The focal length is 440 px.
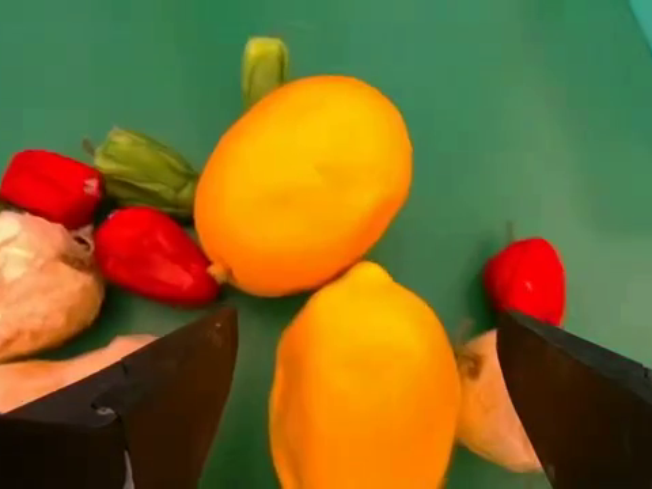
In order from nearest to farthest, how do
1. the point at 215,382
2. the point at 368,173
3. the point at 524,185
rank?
the point at 215,382
the point at 368,173
the point at 524,185

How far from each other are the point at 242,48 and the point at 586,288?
16.3cm

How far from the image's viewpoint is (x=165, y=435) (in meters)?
0.068

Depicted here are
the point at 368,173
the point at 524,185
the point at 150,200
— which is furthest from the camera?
the point at 524,185

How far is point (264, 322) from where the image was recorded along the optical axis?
0.146m

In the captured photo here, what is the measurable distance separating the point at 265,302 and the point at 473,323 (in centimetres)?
7.2

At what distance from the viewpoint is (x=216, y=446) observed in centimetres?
13.2

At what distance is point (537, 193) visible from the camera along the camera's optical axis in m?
0.171

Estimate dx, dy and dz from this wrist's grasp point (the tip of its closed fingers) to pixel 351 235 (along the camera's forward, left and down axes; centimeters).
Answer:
(0.6, 0.5, -2.2)

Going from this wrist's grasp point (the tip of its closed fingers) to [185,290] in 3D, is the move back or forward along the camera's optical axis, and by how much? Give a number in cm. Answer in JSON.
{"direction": "forward", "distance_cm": 2.1}

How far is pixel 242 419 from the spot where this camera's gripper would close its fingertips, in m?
0.056

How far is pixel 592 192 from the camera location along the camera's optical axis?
0.571ft

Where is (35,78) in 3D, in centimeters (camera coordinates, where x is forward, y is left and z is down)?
(16.4, 10.8, -6.2)

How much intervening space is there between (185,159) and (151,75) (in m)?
0.041

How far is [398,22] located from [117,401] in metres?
0.187

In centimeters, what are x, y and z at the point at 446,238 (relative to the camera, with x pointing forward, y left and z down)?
(16.0, -4.4, -0.2)

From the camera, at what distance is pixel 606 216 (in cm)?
17.1

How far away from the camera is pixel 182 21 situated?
0.179 meters

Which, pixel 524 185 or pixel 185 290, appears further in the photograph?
pixel 524 185

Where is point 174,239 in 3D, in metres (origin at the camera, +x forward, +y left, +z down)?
(0.132, 0.045, -0.001)

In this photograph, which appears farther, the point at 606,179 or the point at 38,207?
the point at 606,179

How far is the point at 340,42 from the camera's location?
0.185 m

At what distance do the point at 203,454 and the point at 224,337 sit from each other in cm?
2.2

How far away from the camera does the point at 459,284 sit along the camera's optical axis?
156 mm

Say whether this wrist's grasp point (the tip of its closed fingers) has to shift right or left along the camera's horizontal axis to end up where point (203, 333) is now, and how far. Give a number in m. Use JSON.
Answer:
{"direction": "left", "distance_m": 0.035}

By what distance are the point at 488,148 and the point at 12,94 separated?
0.181m

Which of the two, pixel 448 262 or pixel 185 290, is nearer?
pixel 185 290
